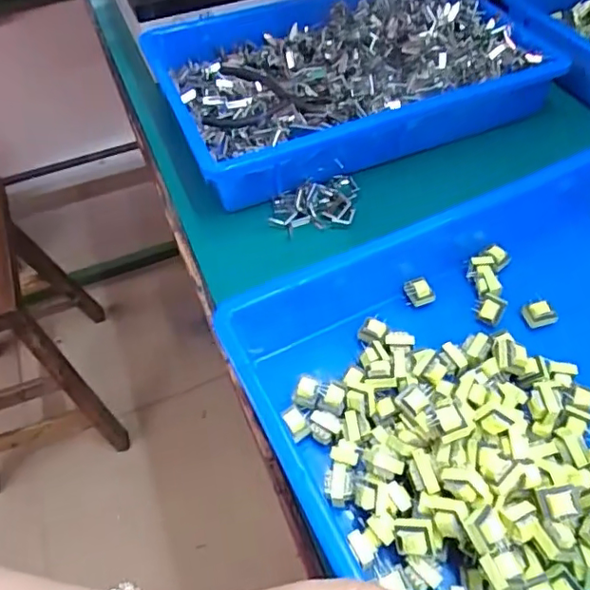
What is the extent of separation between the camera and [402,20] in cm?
58.1

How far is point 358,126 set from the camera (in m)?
0.466

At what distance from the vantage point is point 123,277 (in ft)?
4.487

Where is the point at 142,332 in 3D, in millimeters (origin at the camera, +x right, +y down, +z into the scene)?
(-366, 87, 1357)

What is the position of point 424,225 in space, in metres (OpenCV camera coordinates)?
(0.091, -0.049, 0.390)

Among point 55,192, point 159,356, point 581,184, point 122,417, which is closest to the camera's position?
point 581,184

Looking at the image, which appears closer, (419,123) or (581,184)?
(581,184)

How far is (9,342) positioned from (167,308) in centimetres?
34.9

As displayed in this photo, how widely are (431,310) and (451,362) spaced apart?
0.203 ft

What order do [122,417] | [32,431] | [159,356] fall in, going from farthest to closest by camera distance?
[159,356] > [122,417] > [32,431]

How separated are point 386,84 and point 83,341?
41.50 inches

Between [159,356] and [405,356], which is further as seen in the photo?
[159,356]

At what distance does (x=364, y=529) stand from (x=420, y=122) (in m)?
0.343

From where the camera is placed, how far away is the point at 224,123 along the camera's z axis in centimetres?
49.7

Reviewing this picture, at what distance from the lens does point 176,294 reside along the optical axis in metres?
1.359

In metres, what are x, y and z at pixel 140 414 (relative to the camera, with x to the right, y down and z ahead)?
(-0.323, 0.249, 1.195)

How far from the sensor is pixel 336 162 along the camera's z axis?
0.503 m

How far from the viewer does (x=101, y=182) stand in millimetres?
1619

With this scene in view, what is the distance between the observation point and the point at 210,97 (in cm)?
53.4

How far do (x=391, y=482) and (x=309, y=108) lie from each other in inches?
12.67

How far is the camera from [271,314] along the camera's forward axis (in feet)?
1.267

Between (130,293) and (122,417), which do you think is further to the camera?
(130,293)

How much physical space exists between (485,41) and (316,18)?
18.7cm
